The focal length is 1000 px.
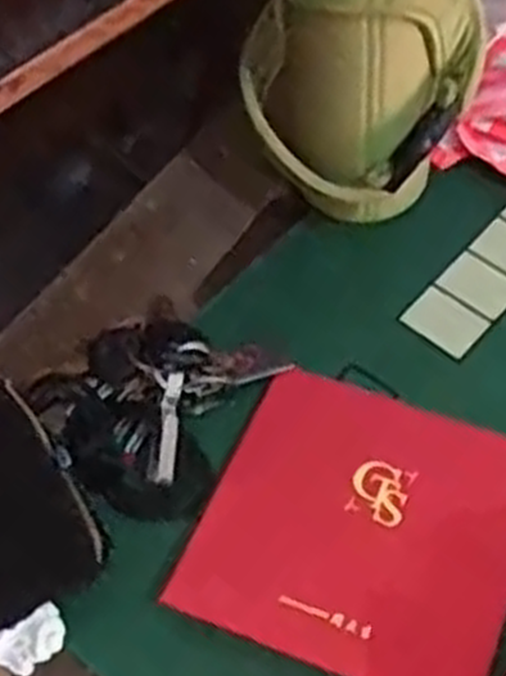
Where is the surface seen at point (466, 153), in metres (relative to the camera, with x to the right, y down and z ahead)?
(0.121, -0.104, 0.577)

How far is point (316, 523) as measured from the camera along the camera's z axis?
0.447 metres

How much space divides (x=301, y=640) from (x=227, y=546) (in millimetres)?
52

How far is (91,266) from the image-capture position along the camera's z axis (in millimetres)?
551

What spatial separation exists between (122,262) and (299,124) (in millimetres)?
119

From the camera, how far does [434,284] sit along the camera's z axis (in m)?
0.535

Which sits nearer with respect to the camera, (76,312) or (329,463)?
(329,463)

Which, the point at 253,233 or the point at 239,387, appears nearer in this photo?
the point at 239,387

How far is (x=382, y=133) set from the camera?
0.503m

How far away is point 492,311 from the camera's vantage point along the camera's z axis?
1.732 feet

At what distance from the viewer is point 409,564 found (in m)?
0.438

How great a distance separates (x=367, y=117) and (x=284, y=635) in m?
0.250

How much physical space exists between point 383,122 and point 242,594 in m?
0.237

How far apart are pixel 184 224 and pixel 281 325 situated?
0.081 metres

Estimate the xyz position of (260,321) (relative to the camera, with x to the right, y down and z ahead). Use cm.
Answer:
(0.4, -0.8, 52.8)

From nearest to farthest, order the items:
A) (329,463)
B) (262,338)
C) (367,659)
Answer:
(367,659) → (329,463) → (262,338)

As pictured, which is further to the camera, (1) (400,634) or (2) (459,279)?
(2) (459,279)

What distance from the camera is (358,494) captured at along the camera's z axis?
457mm

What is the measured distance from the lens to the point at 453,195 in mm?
563

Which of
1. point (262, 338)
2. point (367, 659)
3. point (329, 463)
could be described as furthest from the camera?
point (262, 338)

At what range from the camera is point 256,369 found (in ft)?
1.625

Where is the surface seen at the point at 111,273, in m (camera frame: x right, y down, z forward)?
(-0.077, -0.034, 0.550)
